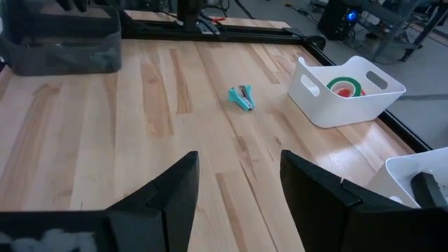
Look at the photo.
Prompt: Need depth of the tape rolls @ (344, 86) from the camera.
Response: 44.1 centimeters

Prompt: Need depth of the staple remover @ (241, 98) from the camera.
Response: 43.7 centimeters

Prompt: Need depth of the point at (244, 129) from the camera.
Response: 40.2 centimeters

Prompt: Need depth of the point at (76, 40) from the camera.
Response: 49.1 centimeters

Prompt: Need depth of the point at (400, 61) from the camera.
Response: 312.3 centimeters

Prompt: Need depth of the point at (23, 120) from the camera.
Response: 32.9 centimeters

